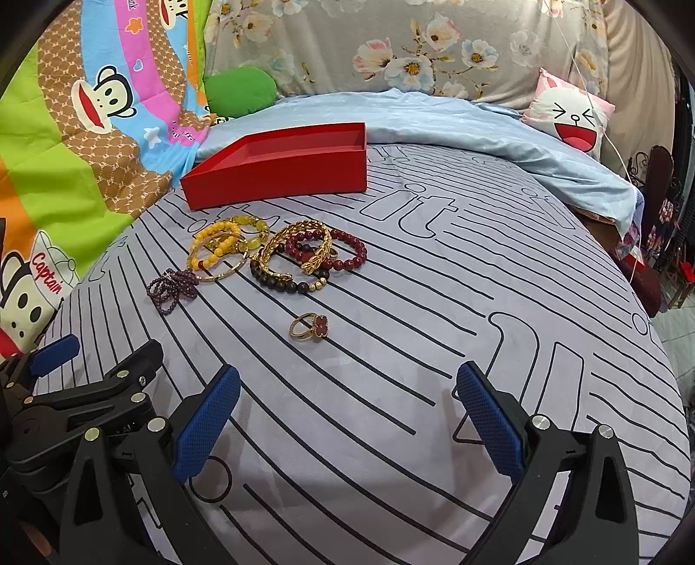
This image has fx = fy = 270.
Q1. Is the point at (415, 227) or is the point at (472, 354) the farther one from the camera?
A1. The point at (415, 227), by depth.

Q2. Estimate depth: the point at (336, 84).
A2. Somewhere near 96.2 cm.

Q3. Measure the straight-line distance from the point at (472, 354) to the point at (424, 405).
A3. Best guess: 4.4 cm.

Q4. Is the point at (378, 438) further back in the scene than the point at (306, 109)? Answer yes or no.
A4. no

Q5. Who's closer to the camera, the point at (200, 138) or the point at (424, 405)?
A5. The point at (424, 405) is closer.

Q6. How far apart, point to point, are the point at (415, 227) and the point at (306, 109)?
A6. roughly 76.0 cm

